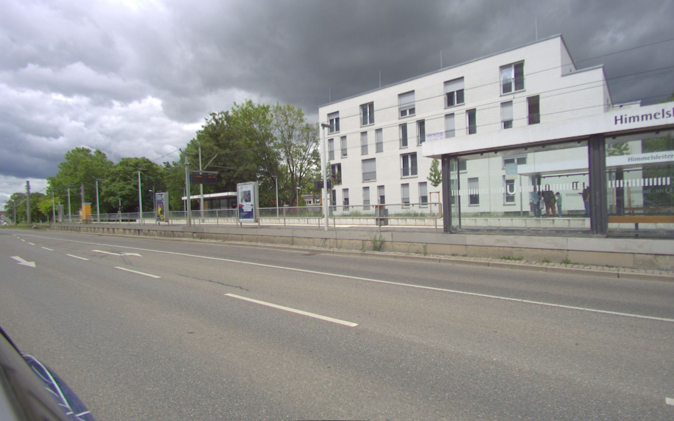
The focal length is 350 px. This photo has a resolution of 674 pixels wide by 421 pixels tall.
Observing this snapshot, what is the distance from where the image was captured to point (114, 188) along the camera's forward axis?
7694 centimetres

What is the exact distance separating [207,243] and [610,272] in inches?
671

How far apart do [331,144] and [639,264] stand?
3678cm

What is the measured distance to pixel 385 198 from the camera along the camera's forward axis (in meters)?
37.3

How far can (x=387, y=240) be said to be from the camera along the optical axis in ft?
37.6

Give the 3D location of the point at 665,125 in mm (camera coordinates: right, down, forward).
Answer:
(6689, -1640, 7021)

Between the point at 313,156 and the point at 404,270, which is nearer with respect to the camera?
the point at 404,270

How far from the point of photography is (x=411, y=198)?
35293 millimetres

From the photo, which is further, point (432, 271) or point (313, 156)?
point (313, 156)

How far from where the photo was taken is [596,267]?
7814 millimetres

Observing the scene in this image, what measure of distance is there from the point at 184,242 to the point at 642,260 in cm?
1997

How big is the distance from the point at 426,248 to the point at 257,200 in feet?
28.7

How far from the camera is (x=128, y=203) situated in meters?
77.6

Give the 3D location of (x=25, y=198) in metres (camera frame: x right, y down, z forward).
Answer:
(-55.31, -2.00, 63.15)

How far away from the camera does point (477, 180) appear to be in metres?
31.0

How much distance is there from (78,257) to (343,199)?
95.5 feet

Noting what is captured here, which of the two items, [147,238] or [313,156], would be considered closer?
[147,238]

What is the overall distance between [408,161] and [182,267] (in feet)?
93.1

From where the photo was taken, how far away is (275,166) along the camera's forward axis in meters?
61.8

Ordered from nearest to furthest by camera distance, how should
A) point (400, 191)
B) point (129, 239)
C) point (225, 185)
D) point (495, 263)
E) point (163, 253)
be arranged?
1. point (495, 263)
2. point (163, 253)
3. point (129, 239)
4. point (400, 191)
5. point (225, 185)

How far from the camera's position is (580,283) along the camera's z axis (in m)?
7.14

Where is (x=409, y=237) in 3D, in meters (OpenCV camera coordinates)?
(2.43, 0.86, 10.90)

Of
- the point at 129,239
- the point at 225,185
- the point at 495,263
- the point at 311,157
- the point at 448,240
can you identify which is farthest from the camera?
the point at 311,157
